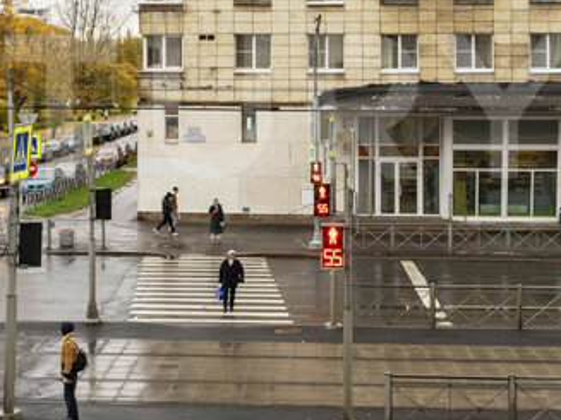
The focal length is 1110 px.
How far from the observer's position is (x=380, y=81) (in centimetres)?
4655

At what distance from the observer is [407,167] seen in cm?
4673

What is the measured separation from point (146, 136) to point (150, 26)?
4.66 meters

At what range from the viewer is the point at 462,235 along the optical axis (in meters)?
41.9

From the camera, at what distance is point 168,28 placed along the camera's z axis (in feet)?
153

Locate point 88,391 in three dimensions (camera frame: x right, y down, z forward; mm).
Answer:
(-3404, 3204, 19448)

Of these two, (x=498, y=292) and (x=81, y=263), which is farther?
(x=81, y=263)

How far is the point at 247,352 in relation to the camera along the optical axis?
22.7 m

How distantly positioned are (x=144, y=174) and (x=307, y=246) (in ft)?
33.1

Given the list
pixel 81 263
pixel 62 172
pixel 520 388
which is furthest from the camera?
pixel 62 172

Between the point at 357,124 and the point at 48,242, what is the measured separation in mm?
14697

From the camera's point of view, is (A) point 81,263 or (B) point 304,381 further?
(A) point 81,263

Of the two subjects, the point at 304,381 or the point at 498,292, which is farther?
the point at 498,292

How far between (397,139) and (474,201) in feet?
13.5

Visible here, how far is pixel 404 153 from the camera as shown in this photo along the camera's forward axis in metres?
46.6

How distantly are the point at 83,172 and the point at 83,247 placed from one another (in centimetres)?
2240

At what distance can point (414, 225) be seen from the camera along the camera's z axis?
147 feet

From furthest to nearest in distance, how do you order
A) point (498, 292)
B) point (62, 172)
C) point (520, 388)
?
1. point (62, 172)
2. point (498, 292)
3. point (520, 388)

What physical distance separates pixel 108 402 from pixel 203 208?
93.3 feet

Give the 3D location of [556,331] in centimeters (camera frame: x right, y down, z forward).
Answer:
(616, 272, 2560)

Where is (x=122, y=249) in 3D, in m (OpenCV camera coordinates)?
(-5.62, 1.39, 38.99)

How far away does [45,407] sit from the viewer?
18.2m

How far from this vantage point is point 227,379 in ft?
66.7
